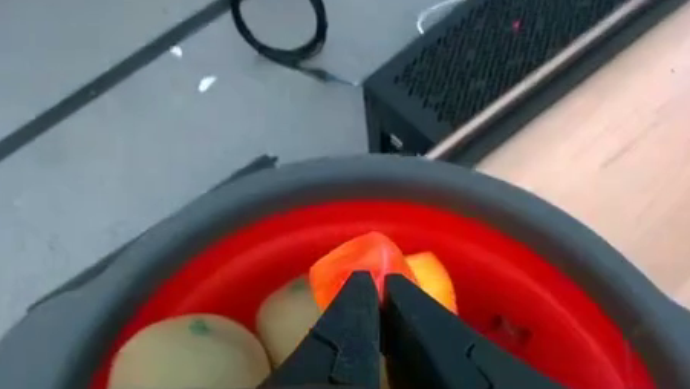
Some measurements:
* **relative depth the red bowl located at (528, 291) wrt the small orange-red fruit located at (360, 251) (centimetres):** 5
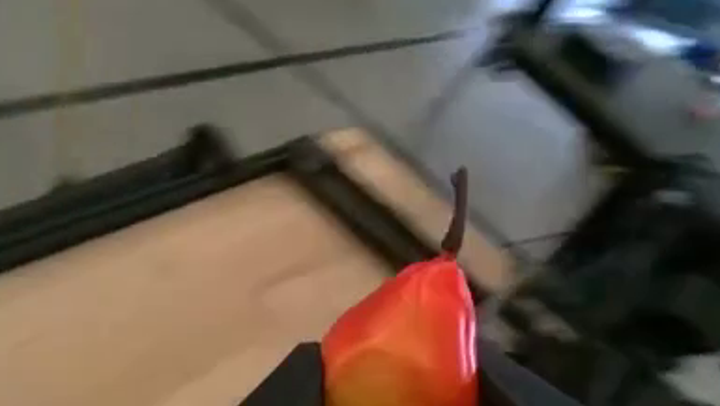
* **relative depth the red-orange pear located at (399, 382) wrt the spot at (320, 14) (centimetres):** -352
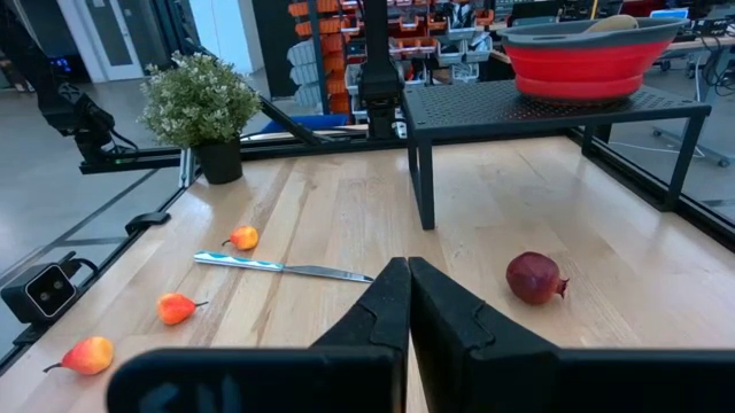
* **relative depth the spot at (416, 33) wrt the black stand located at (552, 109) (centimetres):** 188
